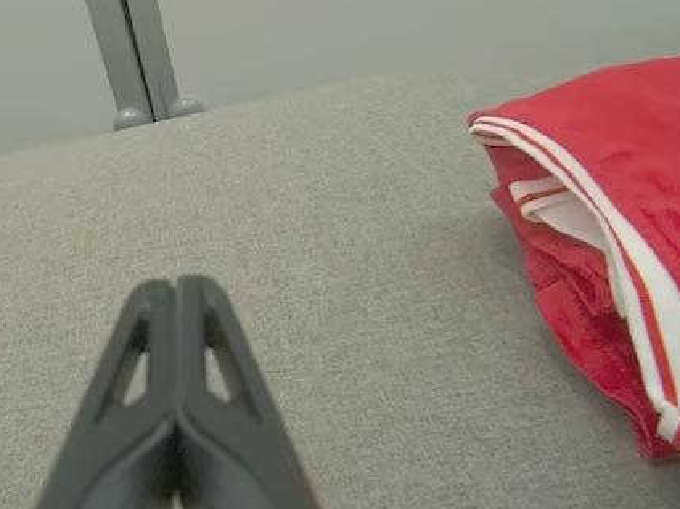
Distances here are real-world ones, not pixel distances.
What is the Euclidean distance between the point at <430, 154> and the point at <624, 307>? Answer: 18.8 centimeters
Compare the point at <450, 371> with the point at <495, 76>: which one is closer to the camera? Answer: The point at <450, 371>
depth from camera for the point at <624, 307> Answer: 27.4 centimeters
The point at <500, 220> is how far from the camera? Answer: 38.8 centimeters
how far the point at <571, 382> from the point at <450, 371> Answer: 4.0 centimeters
